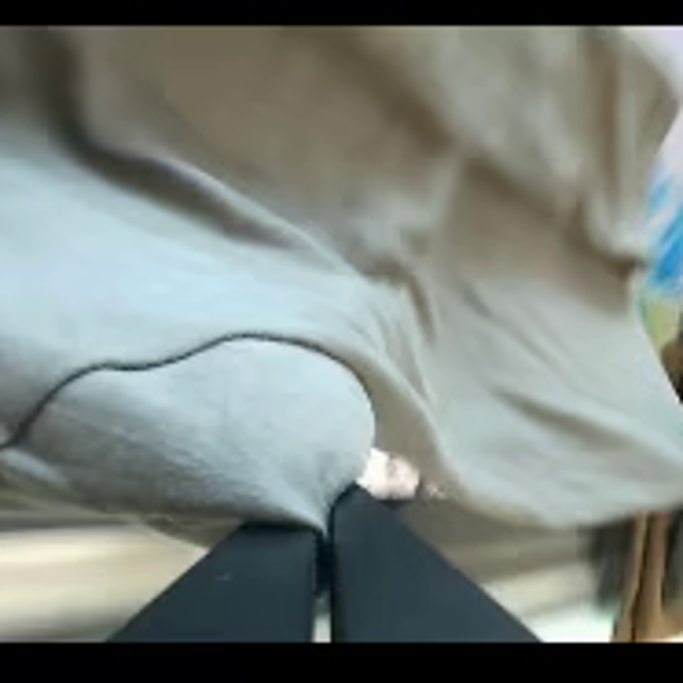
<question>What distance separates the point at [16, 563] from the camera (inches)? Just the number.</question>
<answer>13.6</answer>
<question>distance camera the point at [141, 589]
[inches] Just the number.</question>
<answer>15.5</answer>
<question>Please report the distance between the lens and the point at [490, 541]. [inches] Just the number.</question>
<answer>24.9</answer>
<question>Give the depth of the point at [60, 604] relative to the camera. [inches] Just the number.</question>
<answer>14.3</answer>
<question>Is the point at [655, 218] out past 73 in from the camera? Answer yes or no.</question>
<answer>No</answer>
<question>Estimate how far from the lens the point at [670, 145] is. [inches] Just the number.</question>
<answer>30.2</answer>
